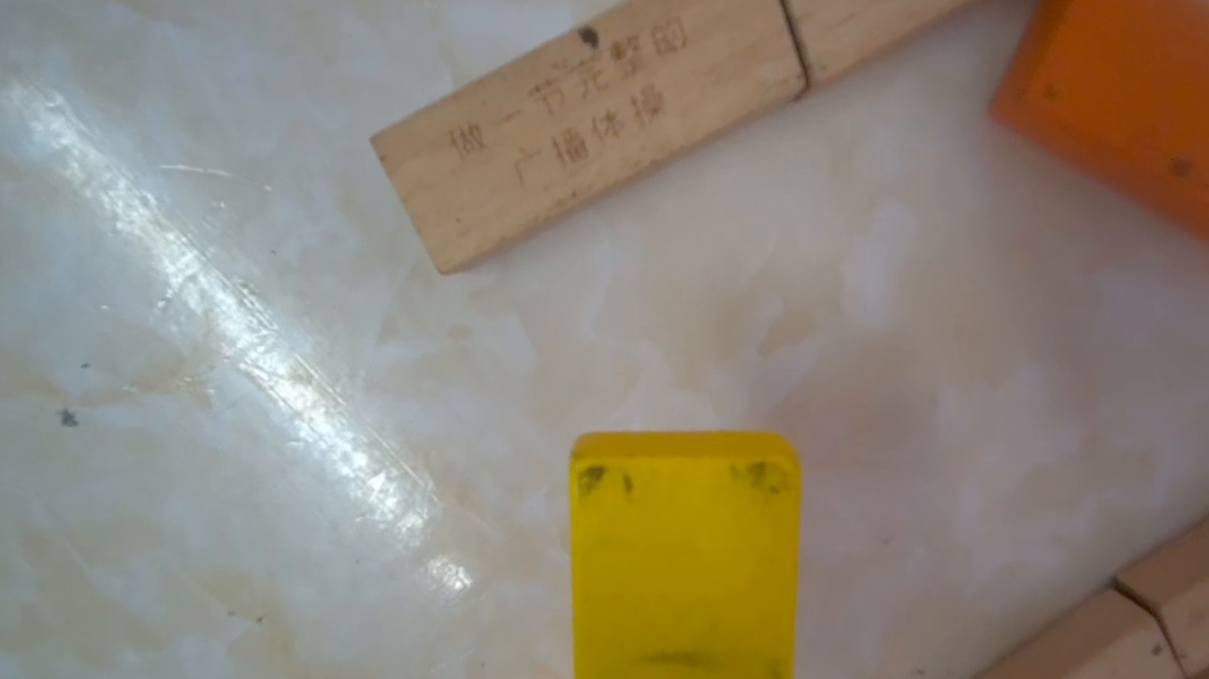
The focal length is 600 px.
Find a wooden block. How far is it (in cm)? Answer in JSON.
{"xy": [670, 69], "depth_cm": 10.7}
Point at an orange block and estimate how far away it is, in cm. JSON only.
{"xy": [1142, 87], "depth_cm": 11.6}
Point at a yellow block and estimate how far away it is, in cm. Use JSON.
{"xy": [681, 501], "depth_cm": 7.3}
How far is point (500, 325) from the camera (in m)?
0.129
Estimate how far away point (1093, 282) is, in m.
0.139
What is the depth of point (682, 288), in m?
0.131
